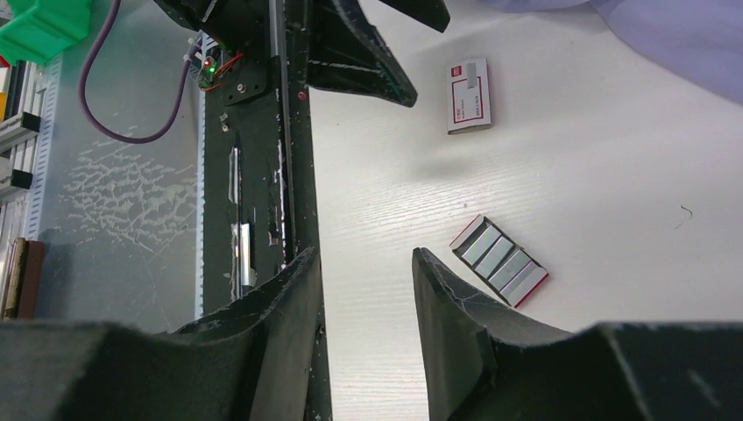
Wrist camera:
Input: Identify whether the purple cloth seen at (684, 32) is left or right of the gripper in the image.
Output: right
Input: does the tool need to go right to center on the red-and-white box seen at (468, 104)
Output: yes
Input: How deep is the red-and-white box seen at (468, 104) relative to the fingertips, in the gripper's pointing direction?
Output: approx. 22.1 centimetres
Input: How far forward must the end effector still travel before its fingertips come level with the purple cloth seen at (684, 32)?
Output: approx. 19.3 centimetres
